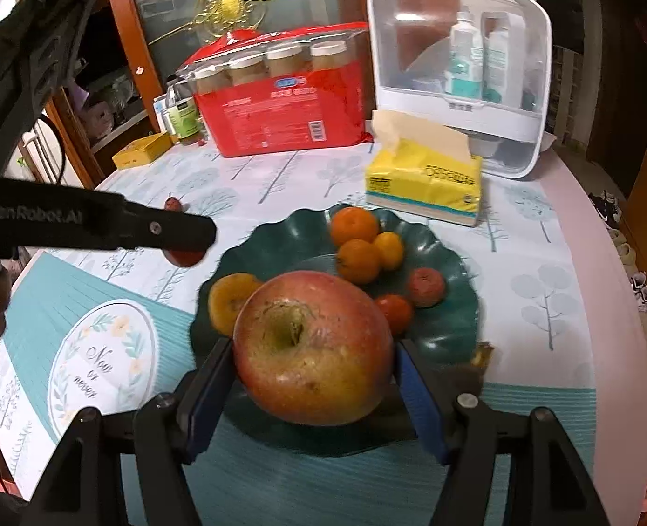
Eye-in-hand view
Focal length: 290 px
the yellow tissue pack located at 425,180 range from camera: 28 centimeters
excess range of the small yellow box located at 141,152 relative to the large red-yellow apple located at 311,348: 50 centimeters
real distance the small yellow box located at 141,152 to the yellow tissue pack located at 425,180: 69 centimeters
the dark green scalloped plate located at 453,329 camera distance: 20 centimeters
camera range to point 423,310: 23 centimeters
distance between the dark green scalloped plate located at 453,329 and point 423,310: 3 centimeters
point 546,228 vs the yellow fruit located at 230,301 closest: The yellow fruit located at 230,301
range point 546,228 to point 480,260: 13 centimeters
